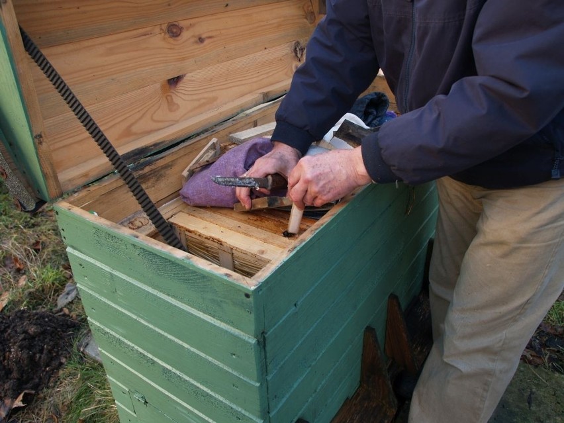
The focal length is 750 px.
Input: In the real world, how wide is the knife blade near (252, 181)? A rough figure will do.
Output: I'd put it at 2cm.
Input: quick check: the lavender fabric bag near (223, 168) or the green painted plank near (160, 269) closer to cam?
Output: It's the green painted plank.
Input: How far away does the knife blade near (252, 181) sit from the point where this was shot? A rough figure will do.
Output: That's 155cm.
